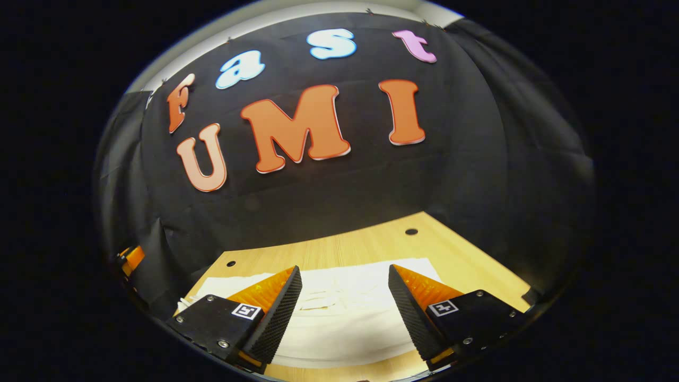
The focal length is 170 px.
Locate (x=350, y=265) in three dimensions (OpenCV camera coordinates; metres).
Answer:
(0.035, 0.265, 0.526)

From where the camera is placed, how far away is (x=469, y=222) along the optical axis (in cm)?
67.5

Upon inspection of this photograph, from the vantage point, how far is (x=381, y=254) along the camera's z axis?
0.551 metres

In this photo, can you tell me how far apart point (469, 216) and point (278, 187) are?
90.3cm

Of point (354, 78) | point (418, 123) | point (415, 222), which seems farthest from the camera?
point (415, 222)

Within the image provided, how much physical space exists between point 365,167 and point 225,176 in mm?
560

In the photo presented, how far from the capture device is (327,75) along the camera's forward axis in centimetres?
45.7

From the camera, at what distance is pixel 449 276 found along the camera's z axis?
0.360 m

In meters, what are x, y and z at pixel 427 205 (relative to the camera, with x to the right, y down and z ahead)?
(0.422, 0.054, 0.753)

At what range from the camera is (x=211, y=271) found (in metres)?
0.544

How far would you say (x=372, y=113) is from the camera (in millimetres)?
542

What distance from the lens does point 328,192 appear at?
655 mm

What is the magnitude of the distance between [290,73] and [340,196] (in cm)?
57.7

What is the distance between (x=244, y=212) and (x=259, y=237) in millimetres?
154

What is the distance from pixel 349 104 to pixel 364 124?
0.100m

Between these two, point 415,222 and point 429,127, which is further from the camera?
point 415,222

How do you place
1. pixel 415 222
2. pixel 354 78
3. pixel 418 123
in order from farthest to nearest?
pixel 415 222, pixel 418 123, pixel 354 78

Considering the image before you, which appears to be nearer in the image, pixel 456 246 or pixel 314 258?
pixel 456 246

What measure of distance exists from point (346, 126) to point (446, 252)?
60.3 centimetres

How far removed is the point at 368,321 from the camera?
0.922 feet

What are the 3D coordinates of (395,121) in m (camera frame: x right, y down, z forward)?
(0.209, -0.315, 0.565)

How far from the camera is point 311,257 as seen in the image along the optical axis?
24.06 inches

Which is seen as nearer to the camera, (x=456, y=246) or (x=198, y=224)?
(x=456, y=246)
